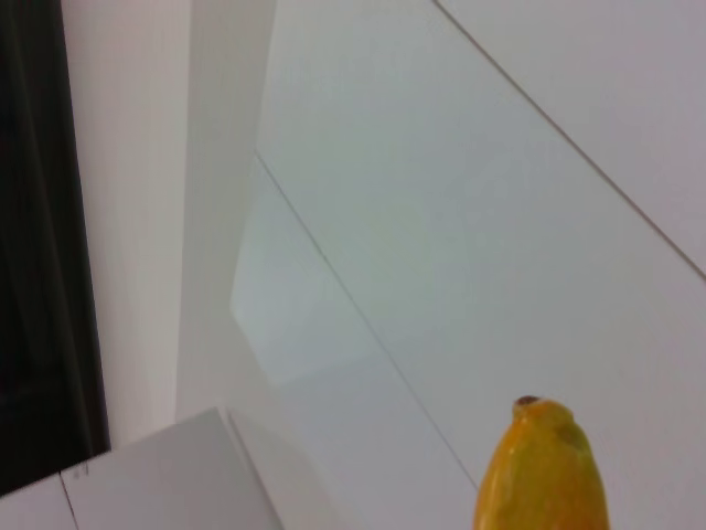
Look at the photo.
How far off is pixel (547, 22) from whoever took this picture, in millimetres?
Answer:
456 millimetres
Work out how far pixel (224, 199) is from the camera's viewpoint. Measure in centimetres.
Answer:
106 centimetres
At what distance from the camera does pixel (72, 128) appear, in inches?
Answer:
78 inches
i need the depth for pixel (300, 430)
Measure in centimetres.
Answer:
102 centimetres
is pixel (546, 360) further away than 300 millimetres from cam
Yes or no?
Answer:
yes
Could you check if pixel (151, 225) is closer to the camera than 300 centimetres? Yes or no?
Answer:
yes
